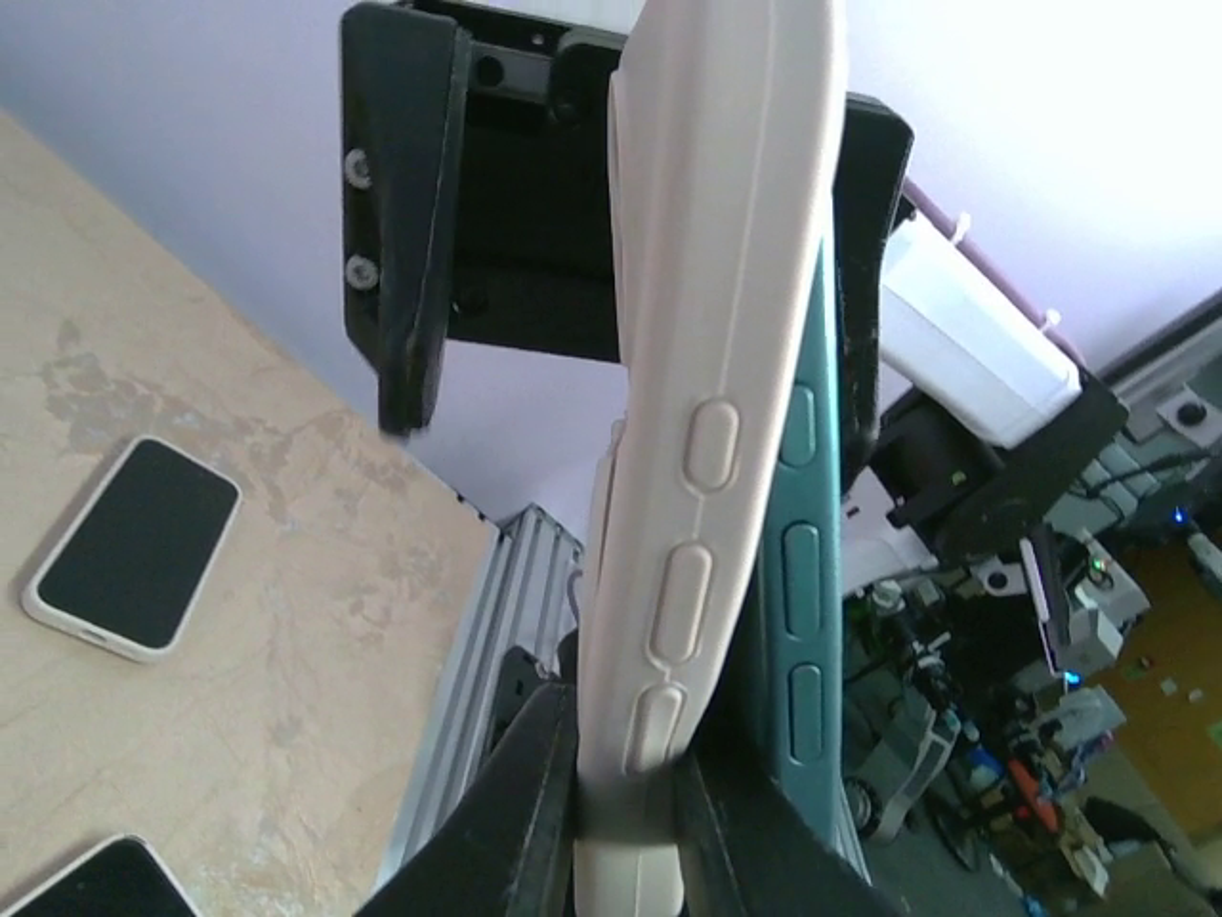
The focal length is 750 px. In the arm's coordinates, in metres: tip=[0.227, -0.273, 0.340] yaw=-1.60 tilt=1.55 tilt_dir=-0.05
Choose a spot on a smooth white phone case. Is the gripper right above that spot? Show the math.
Smooth white phone case: at (44, 612)
Going straight down, the gripper lands: below the picture
Gap right in the picture: about -0.087 m
Gap up in the picture: about 0.218 m
Picture right, in the arm's axes = (cos(yaw), sin(yaw)) = (cos(-1.60), sin(-1.60)) = (-0.029, -1.000)
Picture up, in the arm's axes = (-sin(yaw), cos(yaw)) = (1.000, -0.029)
Move = gap right * picture right + gap up * picture up = -0.087 * (-0.029, -1.000) + 0.218 * (1.000, -0.029) = (0.221, 0.081) m
Goal = tip + move = (0.227, -0.273) + (0.221, 0.081) = (0.448, -0.192) m
Distance to move = sqrt(0.221^2 + 0.081^2) = 0.235 m
Lined up (within 0.02 m)? 0.235 >= 0.02, so no
